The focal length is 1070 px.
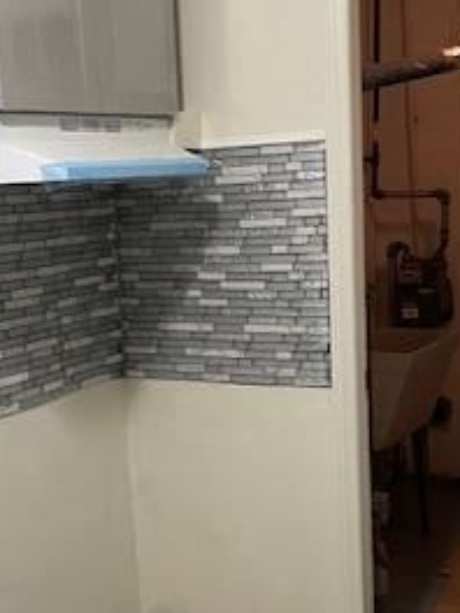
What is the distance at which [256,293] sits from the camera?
2.94 metres

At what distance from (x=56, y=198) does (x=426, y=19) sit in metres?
2.47

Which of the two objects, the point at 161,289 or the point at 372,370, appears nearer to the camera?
the point at 161,289

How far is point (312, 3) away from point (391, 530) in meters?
2.23

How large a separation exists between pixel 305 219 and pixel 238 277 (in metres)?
0.26

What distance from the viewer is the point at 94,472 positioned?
303 centimetres

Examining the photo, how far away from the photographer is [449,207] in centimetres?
479

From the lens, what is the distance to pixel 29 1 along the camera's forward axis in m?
2.28

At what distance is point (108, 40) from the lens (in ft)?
8.33

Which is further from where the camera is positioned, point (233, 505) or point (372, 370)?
point (372, 370)

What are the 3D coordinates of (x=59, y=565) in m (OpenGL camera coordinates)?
(-0.47, -0.71, -2.89)

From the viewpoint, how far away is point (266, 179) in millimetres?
2884

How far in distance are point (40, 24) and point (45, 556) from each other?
1383 millimetres

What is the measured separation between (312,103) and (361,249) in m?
0.40

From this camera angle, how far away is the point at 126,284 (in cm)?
313

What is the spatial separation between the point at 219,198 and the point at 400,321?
1.87 metres

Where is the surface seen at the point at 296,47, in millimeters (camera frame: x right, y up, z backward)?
(169, 665, -2803)

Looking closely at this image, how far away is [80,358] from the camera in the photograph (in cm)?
296

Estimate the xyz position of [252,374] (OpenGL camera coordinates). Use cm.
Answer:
(6, -19, -297)

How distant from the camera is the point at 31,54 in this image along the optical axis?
7.49 feet
